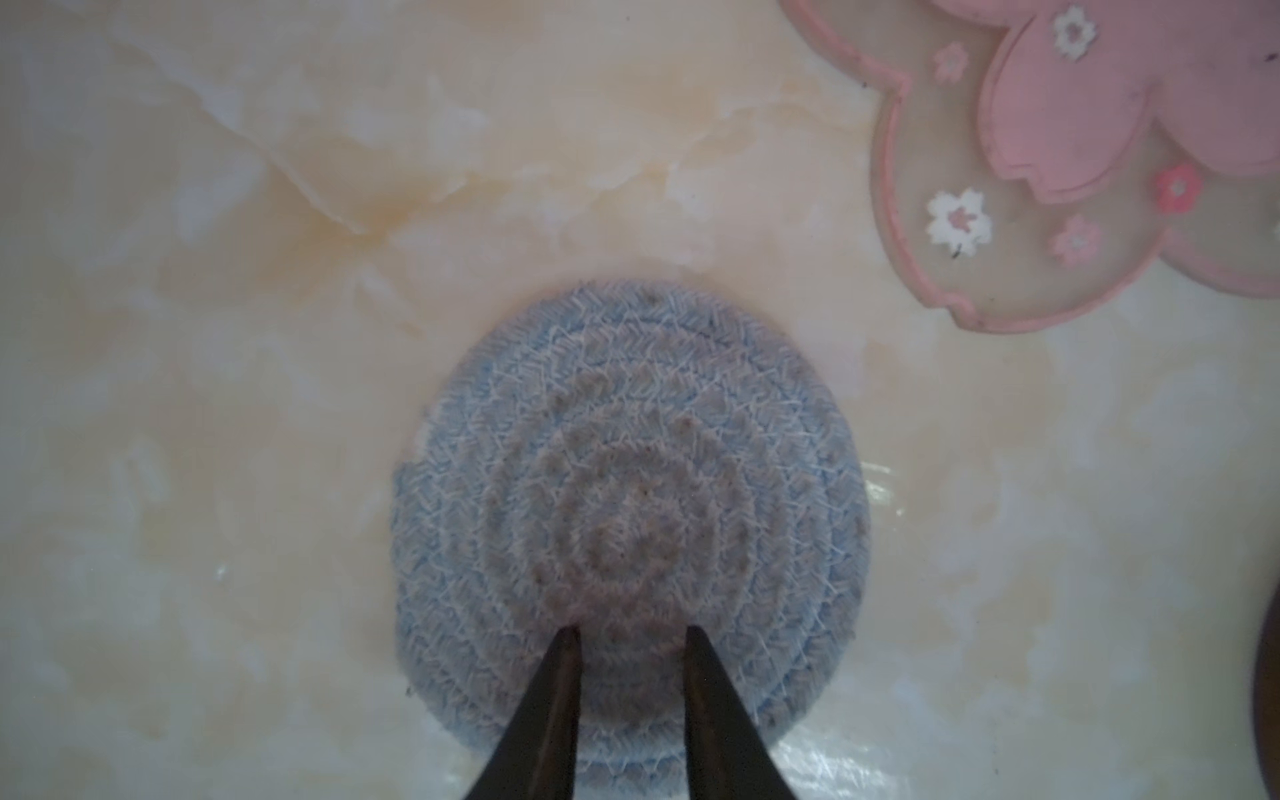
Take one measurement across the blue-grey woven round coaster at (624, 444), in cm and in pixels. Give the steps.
Real size ≈ 10.7 cm
Edges: (405, 457), (858, 616)
Apparent size = √((858 - 405)² + (616 - 457)²) = 480 px
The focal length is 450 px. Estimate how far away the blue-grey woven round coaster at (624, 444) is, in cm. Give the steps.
Distance = focal length × real size / apparent size = 450 × 10.7 / 480 = 10.0 cm
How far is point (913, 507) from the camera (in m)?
0.101
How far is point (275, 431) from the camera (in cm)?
10.2
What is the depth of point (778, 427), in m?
0.098
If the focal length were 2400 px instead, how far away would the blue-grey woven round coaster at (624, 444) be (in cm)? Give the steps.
Distance = focal length × real size / apparent size = 2400 × 10.7 / 480 = 53.5 cm
